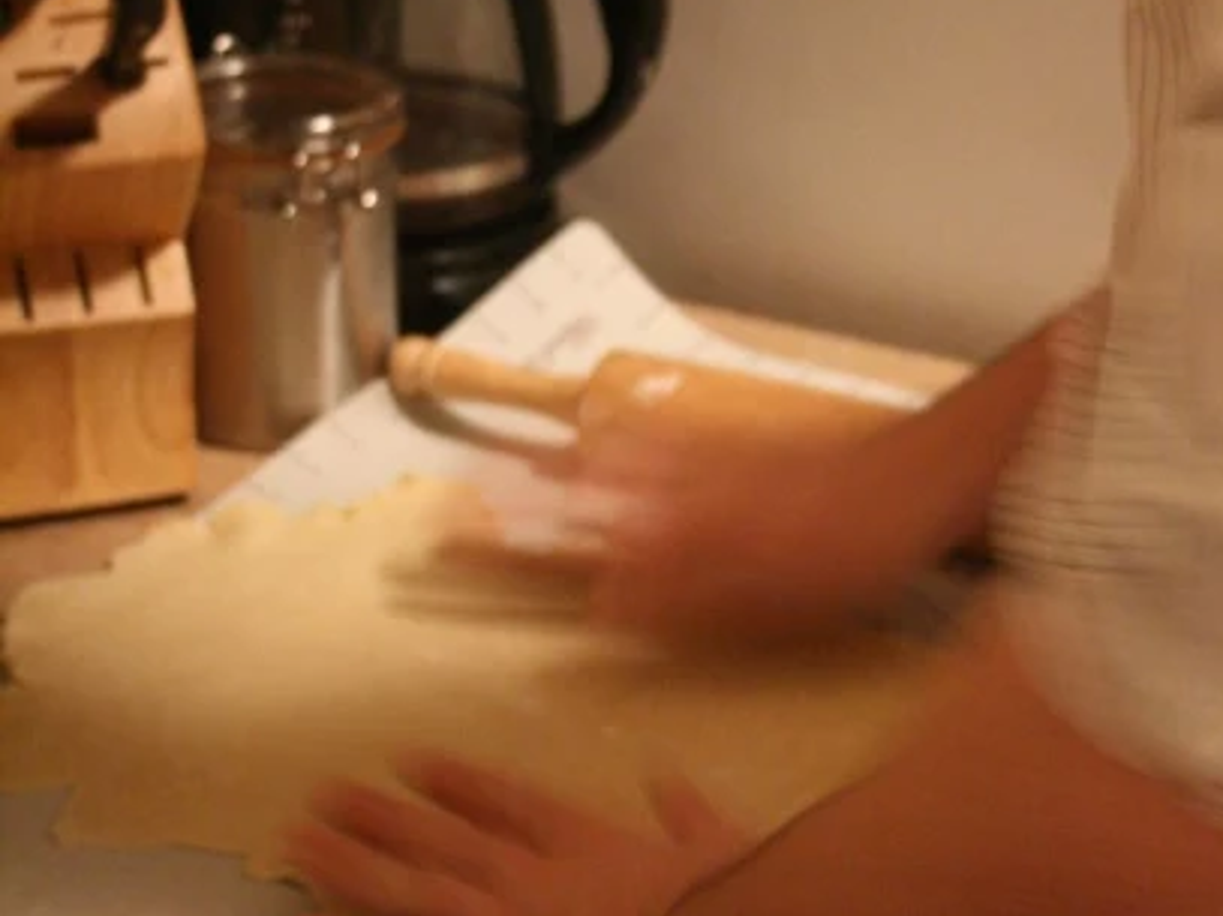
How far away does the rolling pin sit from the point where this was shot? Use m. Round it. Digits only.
1.9
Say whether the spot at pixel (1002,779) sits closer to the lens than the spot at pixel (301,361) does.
Yes.
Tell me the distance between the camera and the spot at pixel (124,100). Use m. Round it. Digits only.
1.8
